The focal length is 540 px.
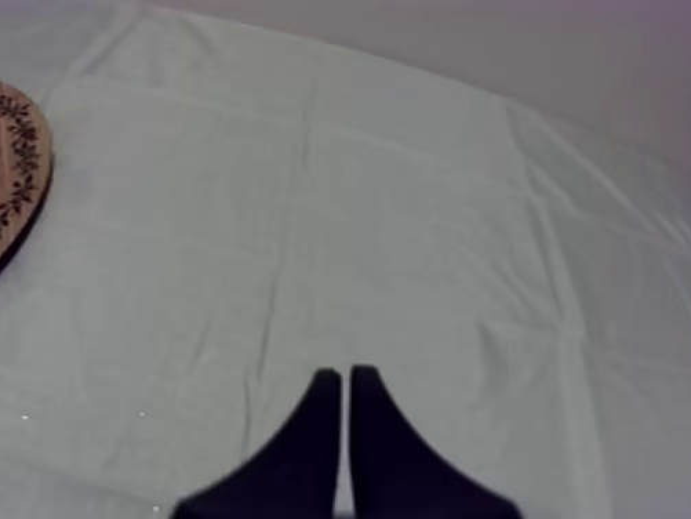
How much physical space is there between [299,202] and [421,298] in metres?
0.12

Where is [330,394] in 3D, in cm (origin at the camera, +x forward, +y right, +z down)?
(9.0, -0.3, 2.3)

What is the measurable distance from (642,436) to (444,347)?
0.15 metres

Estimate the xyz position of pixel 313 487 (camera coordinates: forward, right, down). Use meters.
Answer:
(0.061, -0.004, 0.028)

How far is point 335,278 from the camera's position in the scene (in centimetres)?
35.5

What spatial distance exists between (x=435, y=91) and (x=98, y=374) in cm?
45.8

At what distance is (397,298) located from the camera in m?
0.35

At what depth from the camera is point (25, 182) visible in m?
0.34

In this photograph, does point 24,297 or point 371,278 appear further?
point 371,278

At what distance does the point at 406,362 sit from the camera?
1.051 ft

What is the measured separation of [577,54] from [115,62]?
1.683 feet

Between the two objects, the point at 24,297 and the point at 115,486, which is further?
the point at 24,297

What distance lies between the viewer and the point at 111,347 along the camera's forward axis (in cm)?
28.1

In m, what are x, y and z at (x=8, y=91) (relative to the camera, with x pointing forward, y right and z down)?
(0.397, -0.304, -0.150)

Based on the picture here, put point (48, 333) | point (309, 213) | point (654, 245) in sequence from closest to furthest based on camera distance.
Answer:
point (48, 333), point (309, 213), point (654, 245)

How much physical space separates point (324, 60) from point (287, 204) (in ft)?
0.80

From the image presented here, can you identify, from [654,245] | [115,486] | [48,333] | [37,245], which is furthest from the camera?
[654,245]

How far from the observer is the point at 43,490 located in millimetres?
213

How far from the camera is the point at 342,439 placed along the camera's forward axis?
0.290 ft

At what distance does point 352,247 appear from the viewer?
379mm

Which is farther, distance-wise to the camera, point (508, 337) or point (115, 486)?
point (508, 337)

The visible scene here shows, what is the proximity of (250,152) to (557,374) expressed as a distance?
0.29 meters

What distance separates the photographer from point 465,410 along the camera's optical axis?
0.999ft
